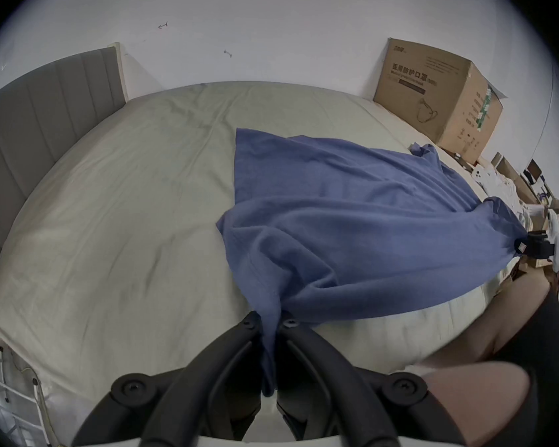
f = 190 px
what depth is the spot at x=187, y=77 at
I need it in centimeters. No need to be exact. 72 cm.
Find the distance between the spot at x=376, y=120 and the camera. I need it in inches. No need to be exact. 23 in.
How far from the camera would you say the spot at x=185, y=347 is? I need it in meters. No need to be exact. 0.11 m.
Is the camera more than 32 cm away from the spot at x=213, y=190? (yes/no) No.
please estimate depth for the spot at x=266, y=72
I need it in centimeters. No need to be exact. 81 cm.
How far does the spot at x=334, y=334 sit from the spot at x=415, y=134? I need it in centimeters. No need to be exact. 86 cm.
